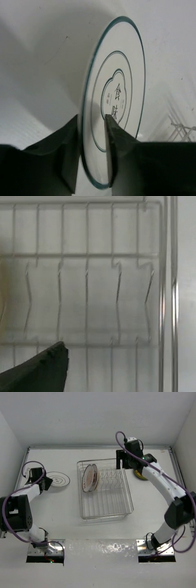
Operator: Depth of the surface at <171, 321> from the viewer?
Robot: About 13.7 inches
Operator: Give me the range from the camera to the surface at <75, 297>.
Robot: About 14.6 inches
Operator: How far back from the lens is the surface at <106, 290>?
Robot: About 14.3 inches
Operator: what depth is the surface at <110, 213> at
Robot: About 14.3 inches
